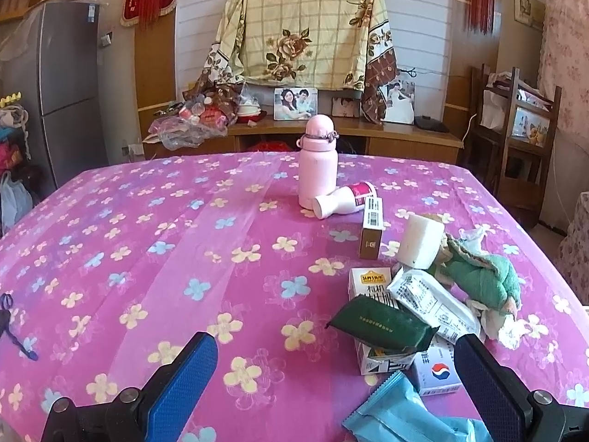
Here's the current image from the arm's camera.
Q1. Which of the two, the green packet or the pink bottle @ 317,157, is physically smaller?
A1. the green packet

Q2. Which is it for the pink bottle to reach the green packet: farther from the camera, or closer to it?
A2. closer

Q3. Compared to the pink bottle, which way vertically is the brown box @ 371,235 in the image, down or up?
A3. down

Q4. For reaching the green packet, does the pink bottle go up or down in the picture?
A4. down

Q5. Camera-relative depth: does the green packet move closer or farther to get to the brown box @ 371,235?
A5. farther

